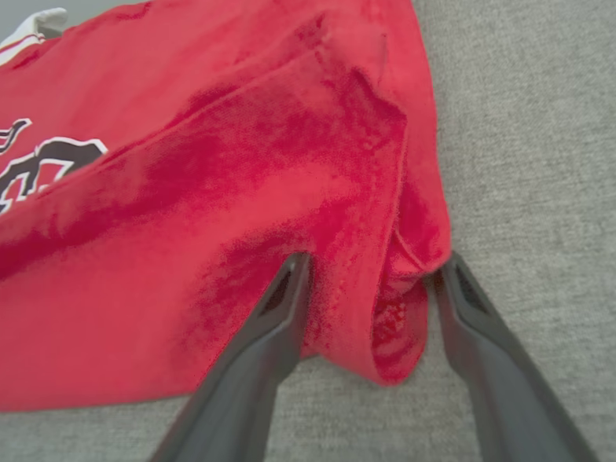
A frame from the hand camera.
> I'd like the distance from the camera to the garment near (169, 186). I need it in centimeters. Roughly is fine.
13 cm
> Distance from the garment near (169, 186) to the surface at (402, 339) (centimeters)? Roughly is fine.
9 cm
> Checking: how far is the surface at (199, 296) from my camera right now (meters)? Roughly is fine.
0.12 m
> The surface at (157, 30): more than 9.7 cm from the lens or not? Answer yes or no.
yes
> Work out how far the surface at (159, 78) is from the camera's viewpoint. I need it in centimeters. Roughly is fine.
20 cm
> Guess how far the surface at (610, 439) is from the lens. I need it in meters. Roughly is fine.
0.07 m
